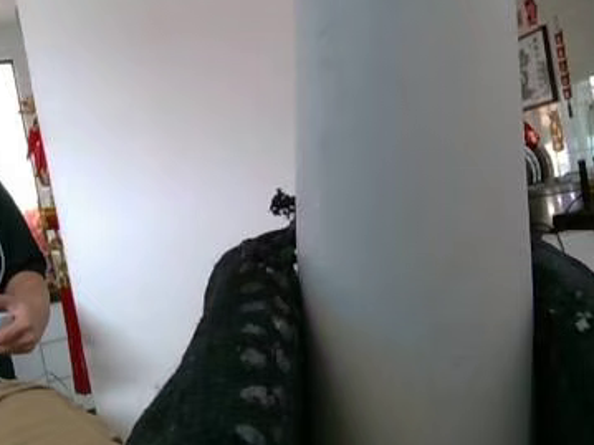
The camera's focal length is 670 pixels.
Let me check the distance from the point at (411,414) to the point at (14,282). In cm, please. Just the number. 127.8
what depth is the point at (388,126) at
In cm, please. Just the number. 7.1
What's nearer the camera in this picture, the point at (414,374) or the point at (14,282)? point at (414,374)
Estimate depth: the point at (300,412). In cm, please. Just the number. 7.2
How far from the camera would you say the point at (411,414) is (cm)? Just the number. 7.1
Give the depth of the point at (313,361) relative to the camera. In cm, please. Just the number. 7.7
How far do you reckon the point at (300,412) is from the point at (414,374) (cm)? Just the number. 1.3
Between the point at (388,126) and the point at (313,361), how far is it (cm)? Just the number. 2.8
